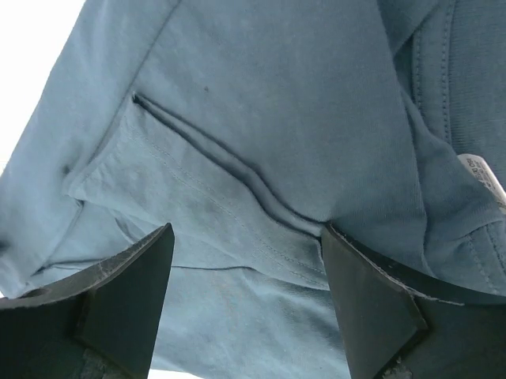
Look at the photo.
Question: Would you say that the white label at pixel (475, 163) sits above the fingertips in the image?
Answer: Yes.

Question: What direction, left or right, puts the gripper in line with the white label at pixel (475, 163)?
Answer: Right!

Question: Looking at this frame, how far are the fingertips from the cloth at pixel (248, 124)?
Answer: Around 52 mm, I'd say.

